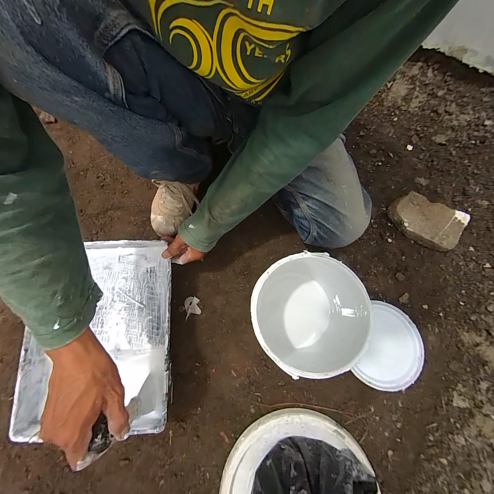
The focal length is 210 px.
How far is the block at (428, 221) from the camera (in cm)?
52.3
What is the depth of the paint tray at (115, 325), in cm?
42.6
